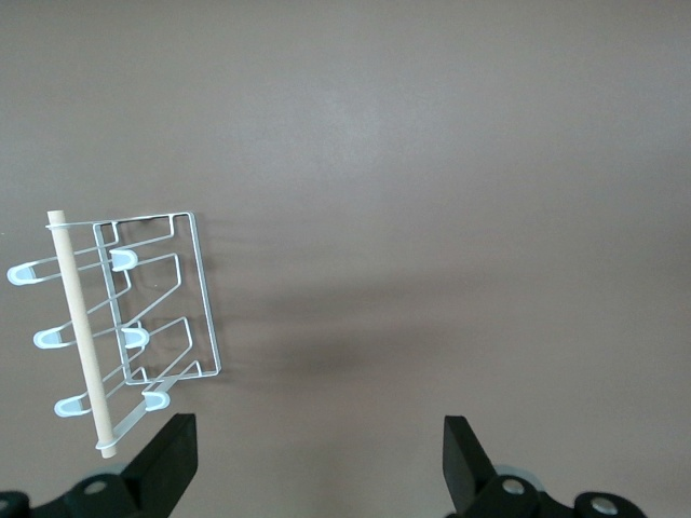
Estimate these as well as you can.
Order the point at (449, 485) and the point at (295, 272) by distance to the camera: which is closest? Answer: point at (449, 485)
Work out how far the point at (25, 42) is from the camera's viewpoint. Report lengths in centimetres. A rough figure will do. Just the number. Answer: 51
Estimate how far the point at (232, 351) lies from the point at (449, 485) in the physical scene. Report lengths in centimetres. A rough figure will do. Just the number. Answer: 48
